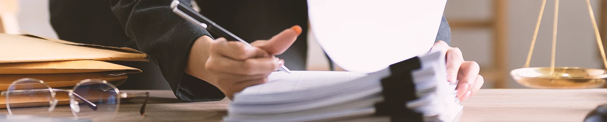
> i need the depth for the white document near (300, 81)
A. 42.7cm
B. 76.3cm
B
